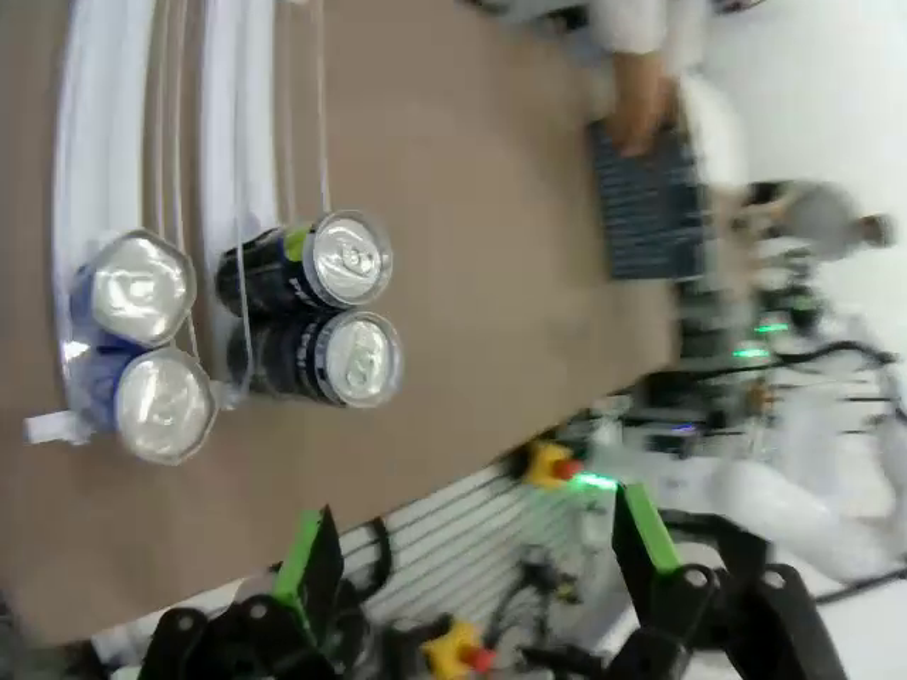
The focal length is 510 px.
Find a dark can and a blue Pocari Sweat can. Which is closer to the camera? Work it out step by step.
Dark can: pixel (342, 360), depth ≈ 27.3 cm
Blue Pocari Sweat can: pixel (152, 397), depth ≈ 20.0 cm
Depths: 20.0 < 27.3
Closer: blue Pocari Sweat can
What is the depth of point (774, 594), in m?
0.084
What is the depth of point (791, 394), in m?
2.663
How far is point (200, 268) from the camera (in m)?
0.341
